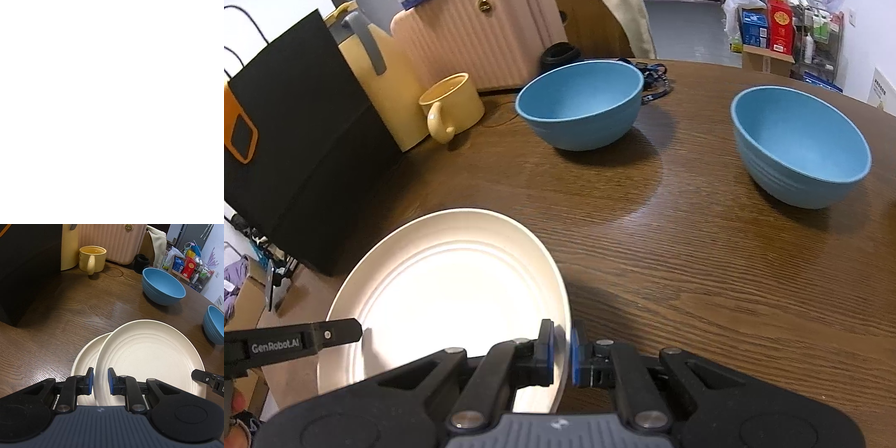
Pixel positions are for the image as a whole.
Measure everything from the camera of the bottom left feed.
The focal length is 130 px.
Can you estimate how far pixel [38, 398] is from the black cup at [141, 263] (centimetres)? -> 51.8 centimetres.
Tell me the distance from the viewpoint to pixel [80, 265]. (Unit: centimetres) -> 40.6 centimetres.
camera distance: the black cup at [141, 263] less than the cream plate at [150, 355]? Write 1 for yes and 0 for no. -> 0
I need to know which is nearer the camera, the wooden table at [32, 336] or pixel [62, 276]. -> The wooden table at [32, 336].
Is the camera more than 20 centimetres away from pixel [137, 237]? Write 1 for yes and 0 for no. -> 1
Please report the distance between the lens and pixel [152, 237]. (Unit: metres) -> 0.520 metres.
